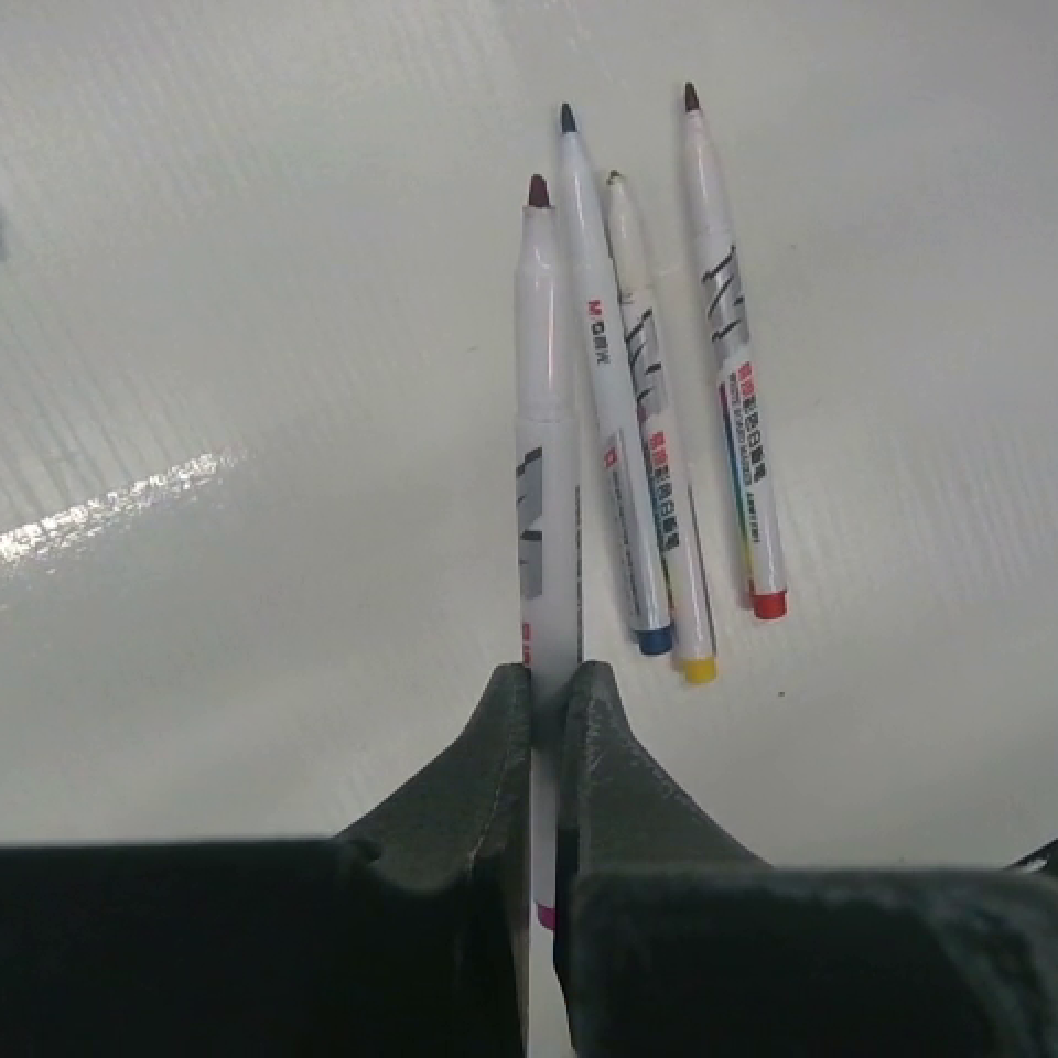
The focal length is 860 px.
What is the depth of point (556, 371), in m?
0.12
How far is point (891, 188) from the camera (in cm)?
22.5
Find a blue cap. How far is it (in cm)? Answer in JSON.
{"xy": [655, 640], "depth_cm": 22.1}
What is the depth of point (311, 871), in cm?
3.4
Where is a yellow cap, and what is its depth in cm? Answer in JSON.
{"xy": [699, 671], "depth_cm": 22.7}
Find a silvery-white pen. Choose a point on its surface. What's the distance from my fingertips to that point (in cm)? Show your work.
Where the fingertips would meet: at (558, 681), depth ≈ 14.8 cm
Silvery-white pen: at (583, 219), depth ≈ 20.1 cm
Forward = object depth - fingertip depth = 20.1 - 14.8 = 5.3 cm
Right of the fingertips ≈ 0.3 cm
Down from the fingertips ≈ -9.9 cm
Total distance = √(forward² + right² + down²) = √(5.3² + 0.3² + (-9.9)²) = 11.2 cm
